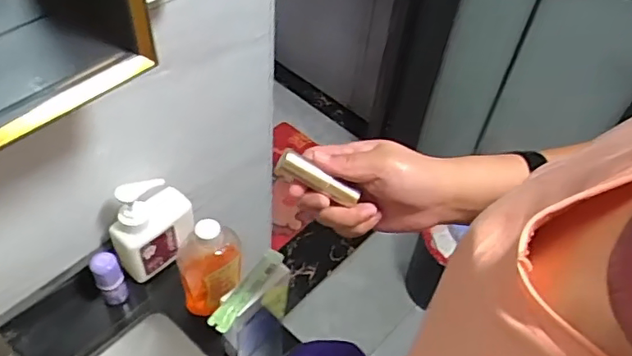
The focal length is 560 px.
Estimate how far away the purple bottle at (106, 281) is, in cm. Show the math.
Edges: (99, 252), (119, 304)
Physical size: about 7.6 cm
Size in the image = sqrt((119 - 99)^2 + (304 - 252)^2) = 56 px
Depth = focal length * physical size / size in the image = 560 * 7.6 / 56 = 76.0 cm
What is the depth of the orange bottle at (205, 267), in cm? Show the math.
Edges: (207, 218), (207, 316)
Physical size: about 13.2 cm
Size in the image = 316 - 218 = 98 px
Depth = focal length * physical size / size in the image = 560 * 13.2 / 98 = 75.4 cm
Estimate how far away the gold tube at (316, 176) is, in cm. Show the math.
Edges: (278, 160), (360, 197)
Physical size: about 7.7 cm
Size in the image = sqrt((360 - 278)^2 + (197 - 160)^2) = 90 px
Depth = focal length * physical size / size in the image = 560 * 7.7 / 90 = 47.9 cm
